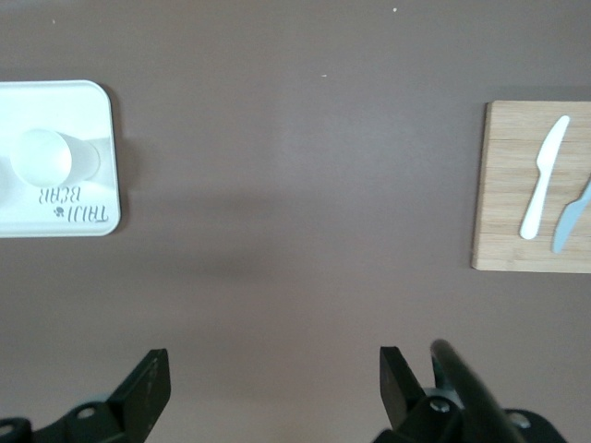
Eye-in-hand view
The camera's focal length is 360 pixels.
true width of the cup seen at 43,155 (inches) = 2.7
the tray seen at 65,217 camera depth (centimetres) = 53.0
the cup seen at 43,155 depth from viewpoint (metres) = 0.469
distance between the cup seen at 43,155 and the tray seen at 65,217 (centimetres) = 10.2
